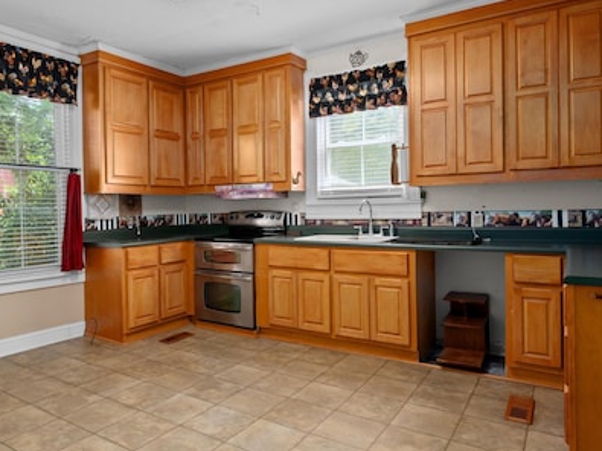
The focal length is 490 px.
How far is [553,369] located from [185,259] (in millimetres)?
3131

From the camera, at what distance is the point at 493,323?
380cm

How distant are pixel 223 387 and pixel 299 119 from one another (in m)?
2.52

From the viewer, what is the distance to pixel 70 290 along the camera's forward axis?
430 centimetres

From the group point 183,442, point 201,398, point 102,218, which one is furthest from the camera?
point 102,218

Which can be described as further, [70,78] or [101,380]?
[70,78]

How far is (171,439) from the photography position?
99.6 inches

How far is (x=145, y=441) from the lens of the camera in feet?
8.25

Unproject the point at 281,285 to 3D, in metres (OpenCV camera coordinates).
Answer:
(-0.17, 0.50, 4.15)

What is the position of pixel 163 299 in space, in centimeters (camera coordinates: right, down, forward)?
(-125, 67, 444)

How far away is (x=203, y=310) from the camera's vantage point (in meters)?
4.62

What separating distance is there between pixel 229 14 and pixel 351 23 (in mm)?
1003

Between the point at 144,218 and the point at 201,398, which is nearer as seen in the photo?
the point at 201,398

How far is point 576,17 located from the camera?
10.6 ft

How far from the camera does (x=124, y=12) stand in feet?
11.6

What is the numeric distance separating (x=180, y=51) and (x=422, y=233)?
2.74m

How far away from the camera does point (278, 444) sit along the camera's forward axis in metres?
2.50

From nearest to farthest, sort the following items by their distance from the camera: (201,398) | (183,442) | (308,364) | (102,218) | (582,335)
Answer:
(582,335), (183,442), (201,398), (308,364), (102,218)

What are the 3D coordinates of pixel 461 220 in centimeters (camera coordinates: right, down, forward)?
(125, -5, 392)

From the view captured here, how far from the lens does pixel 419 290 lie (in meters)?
3.62

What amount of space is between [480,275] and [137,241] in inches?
115

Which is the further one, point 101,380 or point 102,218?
point 102,218

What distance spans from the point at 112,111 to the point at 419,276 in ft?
9.78
